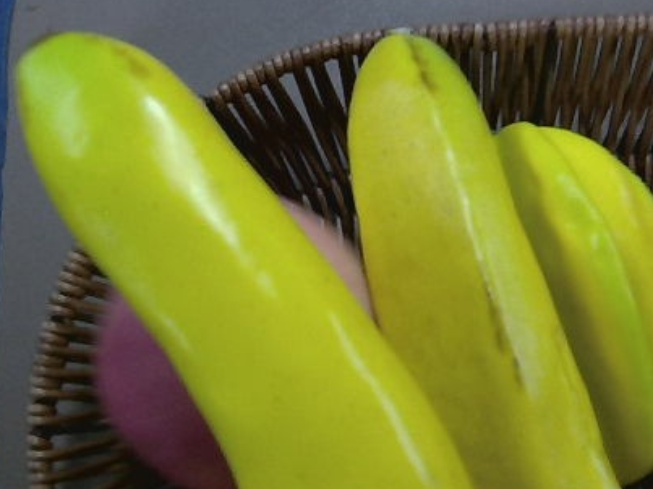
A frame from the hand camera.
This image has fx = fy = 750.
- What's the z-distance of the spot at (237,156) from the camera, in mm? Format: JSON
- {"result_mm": 144}
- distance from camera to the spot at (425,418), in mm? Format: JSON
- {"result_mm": 128}
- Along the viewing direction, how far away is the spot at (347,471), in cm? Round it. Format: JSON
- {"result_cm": 12}
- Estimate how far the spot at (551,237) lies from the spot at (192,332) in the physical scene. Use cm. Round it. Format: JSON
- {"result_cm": 9}
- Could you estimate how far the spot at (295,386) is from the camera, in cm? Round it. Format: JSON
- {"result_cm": 12}
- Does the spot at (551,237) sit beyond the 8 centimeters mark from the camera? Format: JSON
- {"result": true}
